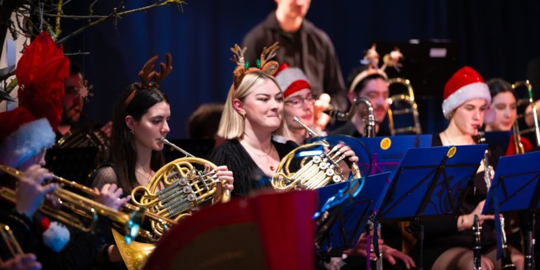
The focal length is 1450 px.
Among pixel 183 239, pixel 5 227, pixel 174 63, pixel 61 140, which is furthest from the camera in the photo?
pixel 174 63

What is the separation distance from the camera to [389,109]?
15539mm

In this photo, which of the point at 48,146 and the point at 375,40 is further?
the point at 375,40

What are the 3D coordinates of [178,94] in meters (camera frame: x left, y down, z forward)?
(0.86, -0.38, 13.74)

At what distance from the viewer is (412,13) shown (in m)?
17.2

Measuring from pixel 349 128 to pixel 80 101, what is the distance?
3.04m

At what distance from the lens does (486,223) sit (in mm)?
10531

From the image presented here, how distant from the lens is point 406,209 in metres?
8.57

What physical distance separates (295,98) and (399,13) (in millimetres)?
6463

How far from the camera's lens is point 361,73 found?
45.2 feet

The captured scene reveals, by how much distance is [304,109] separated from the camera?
10.9 metres

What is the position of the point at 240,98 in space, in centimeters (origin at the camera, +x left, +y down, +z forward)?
(18, -23, 908)

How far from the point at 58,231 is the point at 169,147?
13.1 feet

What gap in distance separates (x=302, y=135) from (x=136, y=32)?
95.2 inches

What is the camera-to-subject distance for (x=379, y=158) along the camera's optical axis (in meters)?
9.52

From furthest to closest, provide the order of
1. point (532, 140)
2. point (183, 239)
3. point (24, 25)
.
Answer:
point (532, 140) > point (24, 25) > point (183, 239)

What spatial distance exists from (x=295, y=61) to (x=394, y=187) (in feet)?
22.9

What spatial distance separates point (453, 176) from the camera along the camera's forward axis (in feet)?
28.0

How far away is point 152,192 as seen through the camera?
7.55 meters

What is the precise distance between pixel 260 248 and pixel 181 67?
9543 millimetres

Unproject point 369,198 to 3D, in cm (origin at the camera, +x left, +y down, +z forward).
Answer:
(-53, 34, 779)

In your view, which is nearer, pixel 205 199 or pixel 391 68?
pixel 205 199
